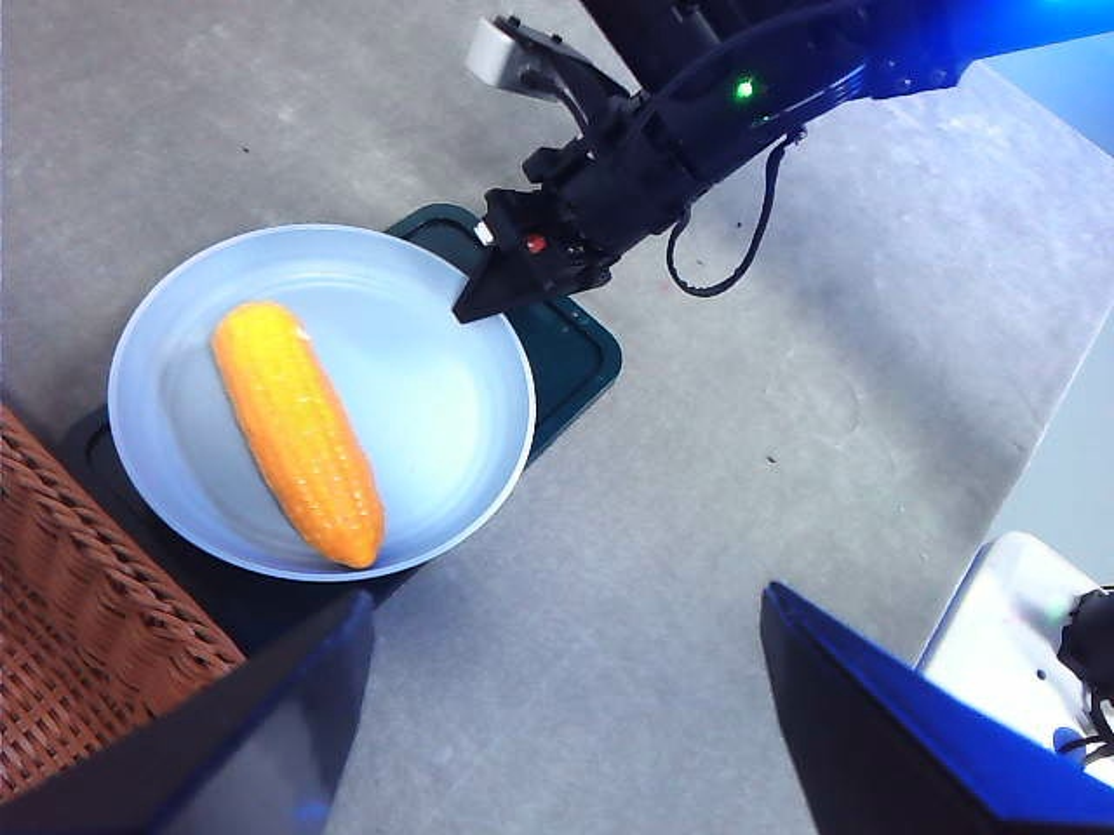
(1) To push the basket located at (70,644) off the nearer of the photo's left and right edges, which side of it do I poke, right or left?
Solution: Right
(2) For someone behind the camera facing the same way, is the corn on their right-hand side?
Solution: No
